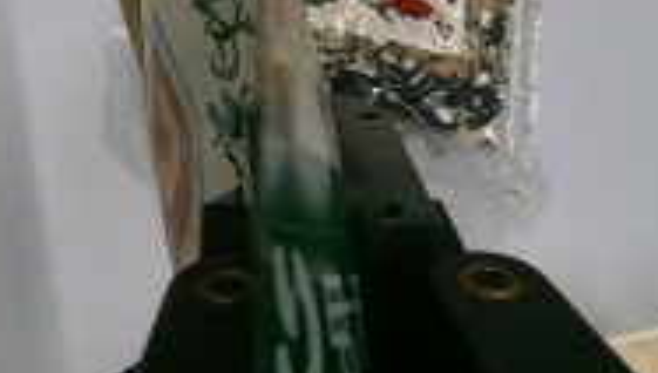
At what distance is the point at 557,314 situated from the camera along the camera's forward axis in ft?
0.230

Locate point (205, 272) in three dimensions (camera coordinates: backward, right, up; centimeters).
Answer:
(-7.5, -1.2, -0.8)

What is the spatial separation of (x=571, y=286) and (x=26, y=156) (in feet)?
0.755

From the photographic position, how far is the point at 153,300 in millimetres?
283

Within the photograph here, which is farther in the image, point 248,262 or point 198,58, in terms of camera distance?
point 198,58

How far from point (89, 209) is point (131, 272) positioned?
2.8 centimetres

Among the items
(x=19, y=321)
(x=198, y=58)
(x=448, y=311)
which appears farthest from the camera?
(x=19, y=321)

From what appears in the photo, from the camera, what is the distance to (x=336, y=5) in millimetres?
299

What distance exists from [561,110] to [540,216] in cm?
4.9

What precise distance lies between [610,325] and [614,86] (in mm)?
106

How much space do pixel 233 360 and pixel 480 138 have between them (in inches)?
10.51

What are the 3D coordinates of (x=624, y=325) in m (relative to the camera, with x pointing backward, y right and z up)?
(-0.350, 0.125, -0.058)

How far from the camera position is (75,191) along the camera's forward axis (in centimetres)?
27.6

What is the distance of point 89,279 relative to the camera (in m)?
0.275

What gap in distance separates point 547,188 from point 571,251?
0.029 metres

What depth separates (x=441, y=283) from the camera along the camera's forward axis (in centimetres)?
7.3

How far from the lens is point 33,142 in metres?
0.272

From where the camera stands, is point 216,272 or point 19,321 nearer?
point 216,272

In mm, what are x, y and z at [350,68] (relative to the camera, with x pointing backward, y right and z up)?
(-300, 8, 47)

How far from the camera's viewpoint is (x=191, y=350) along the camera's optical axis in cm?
6.5

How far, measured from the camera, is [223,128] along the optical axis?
5.32 inches

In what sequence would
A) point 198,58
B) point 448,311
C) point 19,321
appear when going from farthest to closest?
point 19,321 → point 198,58 → point 448,311
